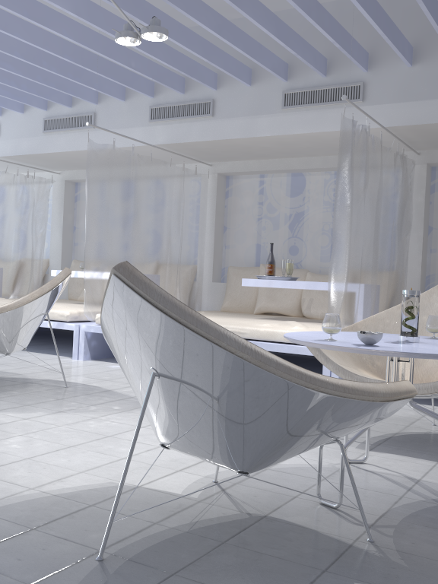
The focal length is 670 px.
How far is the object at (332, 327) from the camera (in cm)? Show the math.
Edge pixels: (331, 312), (331, 341)
Physical size ≈ 9.7 cm
Apparent size = 341 - 312 = 29 px
Distance = focal length · physical size / apparent size = 670 · 9.7 / 29 = 224.1 cm
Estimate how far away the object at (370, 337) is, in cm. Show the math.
Edge pixels: (357, 334), (382, 337)
Physical size ≈ 8.2 cm
Apparent size = √((382 - 357)² + (337 - 334)²) = 25 px
Distance = focal length · physical size / apparent size = 670 · 8.2 / 25 = 219.8 cm
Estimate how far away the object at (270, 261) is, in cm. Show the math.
Edge pixels: (271, 242), (270, 276)
Physical size ≈ 28.9 cm
Apparent size = √((271 - 270)² + (276 - 242)²) = 34 px
Distance = focal length · physical size / apparent size = 670 · 28.9 / 34 = 569.5 cm
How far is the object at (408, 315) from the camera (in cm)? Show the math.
Edge pixels: (411, 290), (408, 341)
Physical size ≈ 18.7 cm
Apparent size = √((411 - 408)² + (341 - 290)²) = 51 px
Distance = focal length · physical size / apparent size = 670 · 18.7 / 51 = 245.7 cm
